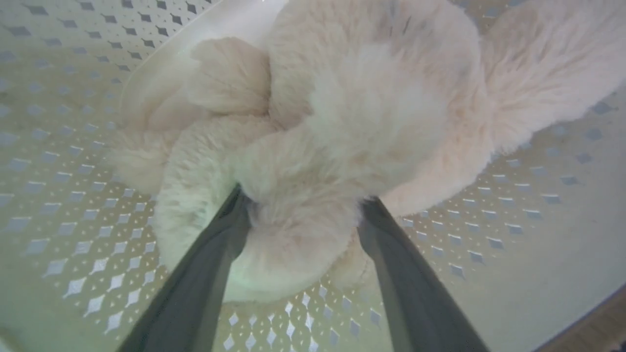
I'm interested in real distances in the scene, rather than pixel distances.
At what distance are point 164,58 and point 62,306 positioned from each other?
16.8cm

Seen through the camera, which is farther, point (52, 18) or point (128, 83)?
point (128, 83)

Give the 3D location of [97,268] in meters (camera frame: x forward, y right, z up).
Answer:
(0.121, -0.110, -0.051)

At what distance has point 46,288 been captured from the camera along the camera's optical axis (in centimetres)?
9.8

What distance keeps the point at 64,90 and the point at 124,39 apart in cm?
4.8

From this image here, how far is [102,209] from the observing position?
136mm

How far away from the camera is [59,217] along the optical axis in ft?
0.375

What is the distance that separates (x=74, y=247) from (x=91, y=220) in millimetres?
17

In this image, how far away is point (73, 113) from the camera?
0.442ft

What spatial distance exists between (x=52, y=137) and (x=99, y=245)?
6.4cm

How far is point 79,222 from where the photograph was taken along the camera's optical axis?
122 mm

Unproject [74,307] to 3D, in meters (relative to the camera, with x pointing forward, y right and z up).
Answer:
(0.104, -0.108, -0.063)

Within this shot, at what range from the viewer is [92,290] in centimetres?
11.4

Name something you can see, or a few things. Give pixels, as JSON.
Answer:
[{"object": "plush", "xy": [367, 98]}]

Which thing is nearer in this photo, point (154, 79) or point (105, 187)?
point (105, 187)

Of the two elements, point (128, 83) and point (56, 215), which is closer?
point (56, 215)

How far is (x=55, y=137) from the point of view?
0.124m

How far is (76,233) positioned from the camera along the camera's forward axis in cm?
11.9
